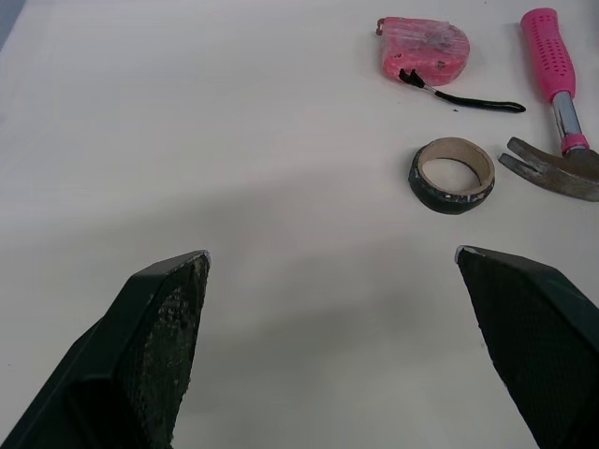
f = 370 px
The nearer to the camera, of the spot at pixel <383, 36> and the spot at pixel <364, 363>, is the spot at pixel <364, 363>.
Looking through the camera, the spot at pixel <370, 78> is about 0.22 metres away.
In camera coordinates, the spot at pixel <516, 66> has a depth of 0.23 metres.
